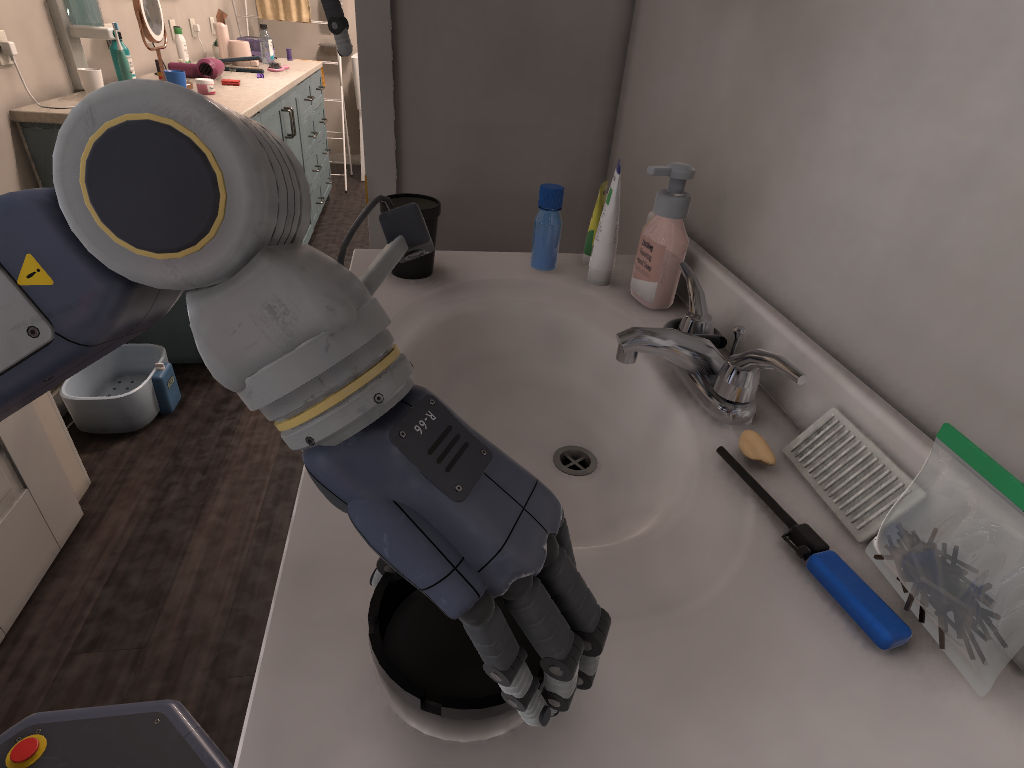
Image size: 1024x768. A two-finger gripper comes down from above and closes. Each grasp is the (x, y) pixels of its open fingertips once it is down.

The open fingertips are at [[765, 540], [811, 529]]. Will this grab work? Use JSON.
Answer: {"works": true}

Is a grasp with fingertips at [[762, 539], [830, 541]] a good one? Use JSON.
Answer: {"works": true}

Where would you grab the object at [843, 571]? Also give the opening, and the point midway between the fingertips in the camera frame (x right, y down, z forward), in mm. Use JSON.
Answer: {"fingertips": [[787, 570], [831, 544]], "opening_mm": 55, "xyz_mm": [227, 132, 429]}

